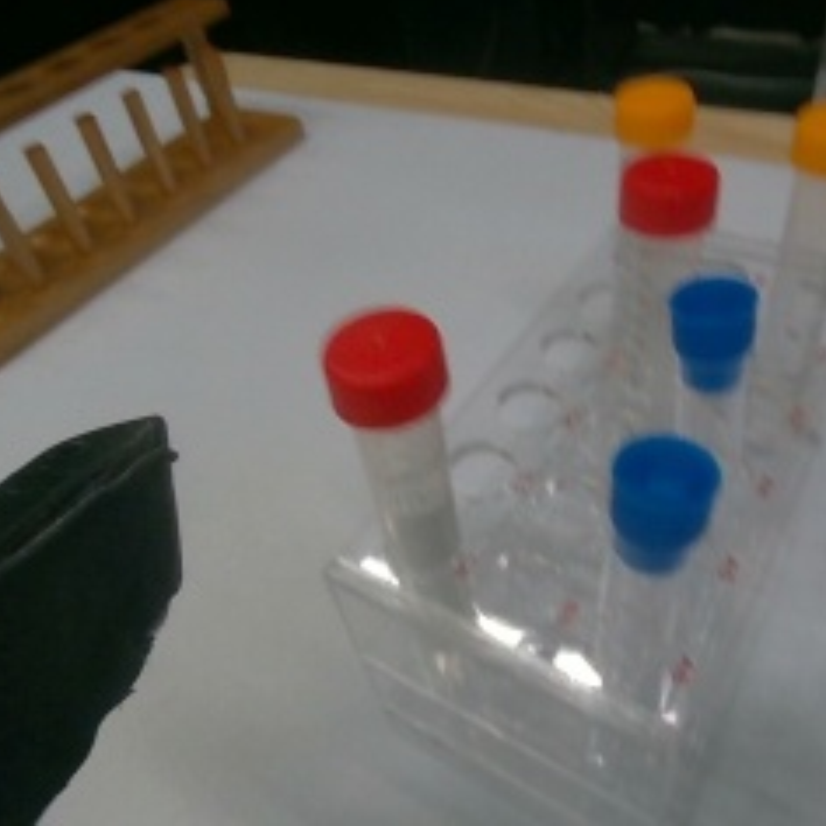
Need to know how long the blue cap at (x=712, y=302) is before moving on. Answer in centimetres. Roughly is fine. Spell it out.
Two centimetres.
